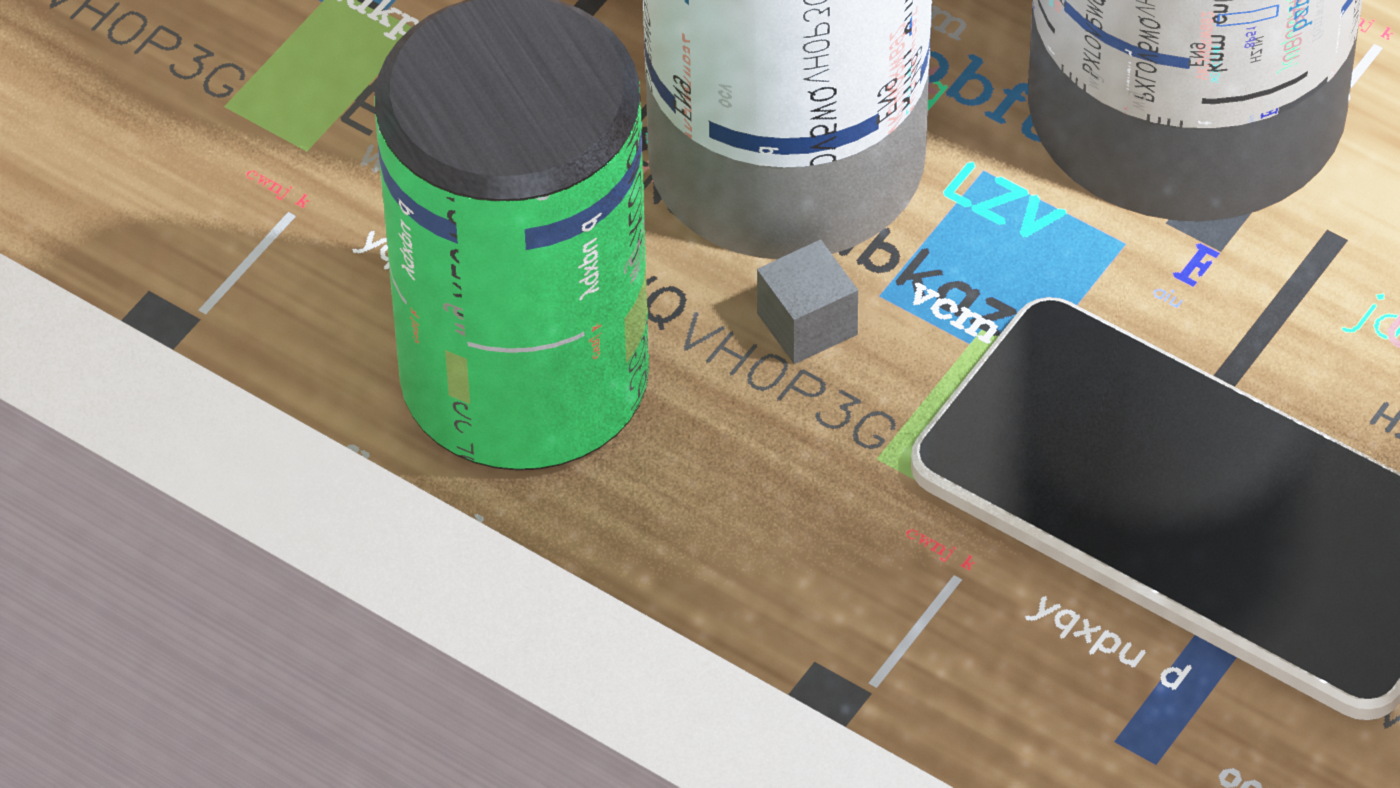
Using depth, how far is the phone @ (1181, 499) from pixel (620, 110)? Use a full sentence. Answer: The distance of the phone @ (1181, 499) from pixel (620, 110) is about 0.19 m.
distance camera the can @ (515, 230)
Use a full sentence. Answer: The image puts the can @ (515, 230) at a depth of 1.39 m.
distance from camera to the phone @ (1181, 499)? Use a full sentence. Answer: From the viewpoint of this photo, the phone @ (1181, 499) is 1.45 m away.
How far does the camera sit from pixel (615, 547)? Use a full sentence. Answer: Pixel (615, 547) appears at a camera distance of 1.46 m.
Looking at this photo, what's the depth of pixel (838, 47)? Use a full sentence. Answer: The z-distance from the camera to pixel (838, 47) is 1.44 m.
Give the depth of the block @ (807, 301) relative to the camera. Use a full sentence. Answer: The range from the camera to the block @ (807, 301) is 1.48 m.
